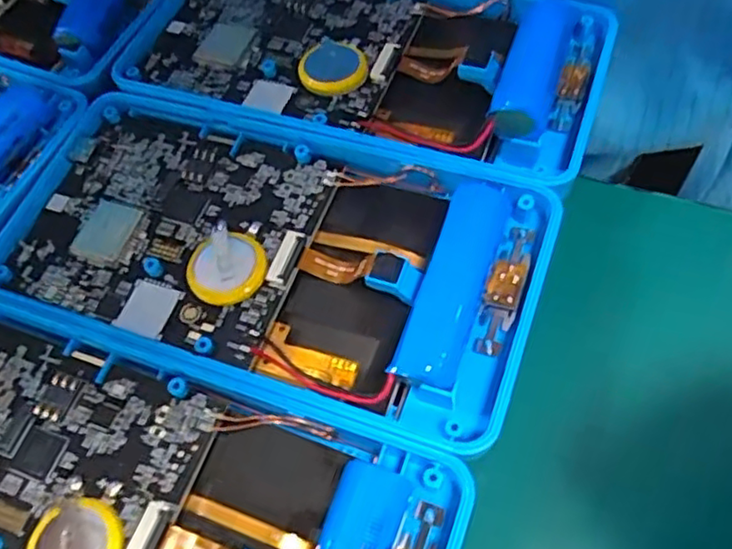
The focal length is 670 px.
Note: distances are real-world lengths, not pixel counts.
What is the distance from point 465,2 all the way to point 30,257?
150mm

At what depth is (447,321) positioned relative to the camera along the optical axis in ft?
0.48

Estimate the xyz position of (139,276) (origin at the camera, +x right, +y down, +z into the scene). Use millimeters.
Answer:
(-59, 0, 172)

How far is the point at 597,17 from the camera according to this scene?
0.20 meters

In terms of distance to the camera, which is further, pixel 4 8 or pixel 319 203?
pixel 4 8

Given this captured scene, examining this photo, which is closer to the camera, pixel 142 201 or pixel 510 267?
pixel 510 267

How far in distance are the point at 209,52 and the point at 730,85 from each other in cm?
16.3

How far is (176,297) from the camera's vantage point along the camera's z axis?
16.8 centimetres

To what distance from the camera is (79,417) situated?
0.510ft

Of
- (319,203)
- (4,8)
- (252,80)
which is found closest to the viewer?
(319,203)

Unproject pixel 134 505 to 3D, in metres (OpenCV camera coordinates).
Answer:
(-0.050, 0.050, 0.144)

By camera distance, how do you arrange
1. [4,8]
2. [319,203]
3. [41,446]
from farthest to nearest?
[4,8] → [319,203] → [41,446]

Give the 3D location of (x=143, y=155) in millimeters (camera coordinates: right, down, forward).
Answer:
(-64, -34, 193)

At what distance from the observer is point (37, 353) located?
0.17m

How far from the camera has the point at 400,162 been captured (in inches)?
6.97

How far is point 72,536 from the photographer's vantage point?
13.9 centimetres

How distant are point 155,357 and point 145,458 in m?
0.02

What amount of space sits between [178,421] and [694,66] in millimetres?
192

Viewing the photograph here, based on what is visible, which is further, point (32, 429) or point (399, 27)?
point (399, 27)

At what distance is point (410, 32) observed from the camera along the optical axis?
0.21m

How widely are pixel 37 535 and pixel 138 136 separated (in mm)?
111

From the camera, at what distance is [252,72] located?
20.0cm

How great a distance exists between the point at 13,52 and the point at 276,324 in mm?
141
